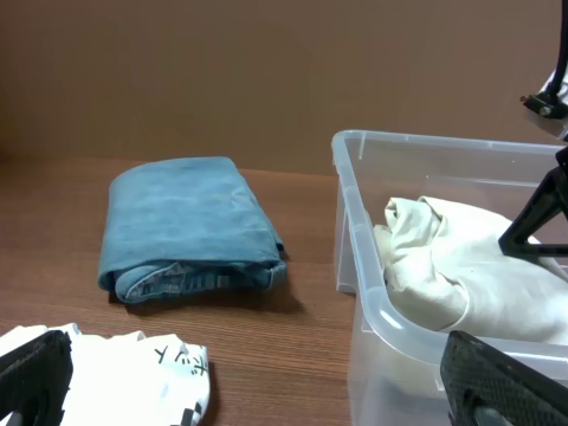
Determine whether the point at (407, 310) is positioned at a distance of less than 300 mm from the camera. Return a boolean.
True

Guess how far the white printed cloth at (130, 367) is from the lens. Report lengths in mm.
245

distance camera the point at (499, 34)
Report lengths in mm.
512

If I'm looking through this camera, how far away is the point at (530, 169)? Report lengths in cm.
38.9

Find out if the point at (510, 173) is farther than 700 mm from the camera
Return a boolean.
False

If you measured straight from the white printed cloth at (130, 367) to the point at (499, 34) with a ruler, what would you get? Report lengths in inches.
22.5

